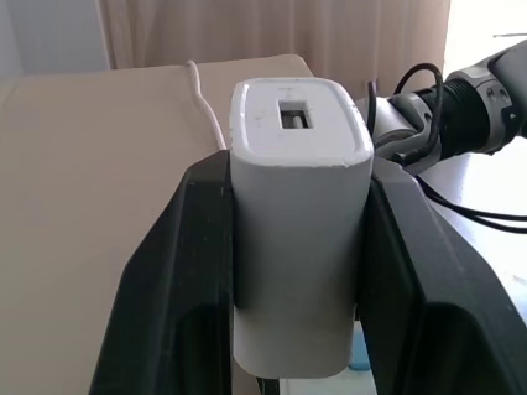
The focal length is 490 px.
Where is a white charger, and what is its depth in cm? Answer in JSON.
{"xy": [301, 140], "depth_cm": 8.0}
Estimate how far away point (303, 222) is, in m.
0.08
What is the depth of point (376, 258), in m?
0.07
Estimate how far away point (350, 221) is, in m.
0.08
